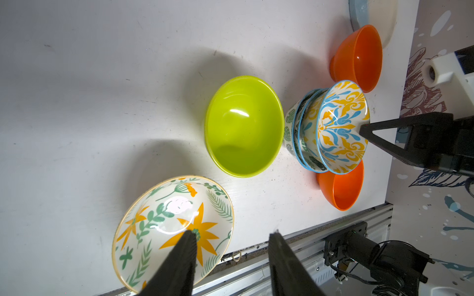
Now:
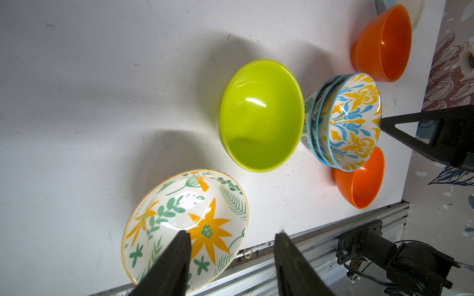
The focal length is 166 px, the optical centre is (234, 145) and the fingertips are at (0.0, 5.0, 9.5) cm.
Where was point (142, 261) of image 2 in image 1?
[131, 263]
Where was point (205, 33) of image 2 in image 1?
[192, 50]
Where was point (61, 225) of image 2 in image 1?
[53, 231]
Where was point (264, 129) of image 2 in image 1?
[249, 137]
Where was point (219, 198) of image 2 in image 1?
[207, 203]
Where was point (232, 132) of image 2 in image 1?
[218, 140]
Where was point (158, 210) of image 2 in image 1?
[147, 214]
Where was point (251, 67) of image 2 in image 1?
[234, 82]
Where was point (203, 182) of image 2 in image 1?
[191, 187]
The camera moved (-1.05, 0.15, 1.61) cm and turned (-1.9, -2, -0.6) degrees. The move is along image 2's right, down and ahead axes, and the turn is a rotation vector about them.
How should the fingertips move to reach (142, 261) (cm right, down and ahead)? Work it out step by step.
Match in image 1: (131, 263)
Lens distortion: small
Corrected for the turn = (131, 263) rotated by (1.9, 2, 0.6) degrees = (140, 252)
Parallax in y = 252 − 261 = -9 px, too small to triangulate
Estimated depth ≈ 15.3 cm
Right of the camera ≈ -8.5 cm
Down from the camera ≈ 10.1 cm
Offset = (right, down, depth) − fingertips = (-8.5, 10.1, 15.3) − (0.0, 5.0, 9.5) = (-8.5, 5.1, 5.8) cm
Between the fingers? no
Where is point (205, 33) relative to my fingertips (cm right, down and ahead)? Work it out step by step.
Match in image 1: (192, 50)
Lens distortion: small
Corrected for the turn = (192, 50) rotated by (1.9, 2, 0.6) degrees = (198, 43)
Parallax in y = 43 − 33 = 10 px
Pixels from centre = 43 − 145 = -102 px
Depth = (focal length × move down − pixels from centre × move ahead) / parallax = (166 × 0.15 − (-102) × 1.61) / 10 = (24.9 − (-164.22)) / 10 = 189.12 / 10 = 18.9 cm
Right of the camera ≈ -3.4 cm
Down from the camera ≈ -11.9 cm
Offset = (right, down, depth) − fingertips = (-3.4, -11.9, 18.9) − (0.0, 5.0, 9.5) = (-3.4, -16.9, 9.4) cm
Between the fingers? no
